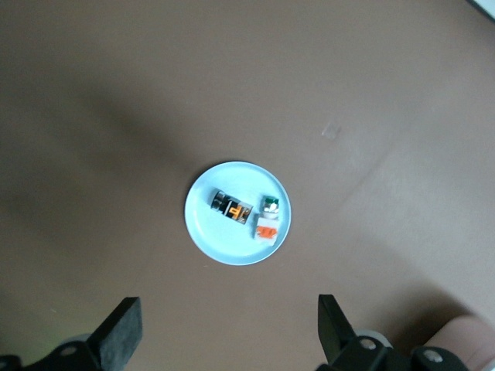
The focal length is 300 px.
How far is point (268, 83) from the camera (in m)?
0.497
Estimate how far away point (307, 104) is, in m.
0.498
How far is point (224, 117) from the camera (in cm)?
51.1
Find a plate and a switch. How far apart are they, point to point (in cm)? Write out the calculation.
Plate: at (223, 244), depth ≈ 54.3 cm
Switch: at (231, 208), depth ≈ 50.0 cm
Gap in the image plane ≈ 7.1 cm
Depth gap = 54.3 - 50.0 = 4.3 cm
Distance = sqrt(gap in the image plane^2 + depth gap^2) = sqrt(7.1^2 + 4.3^2) = 8.3 cm
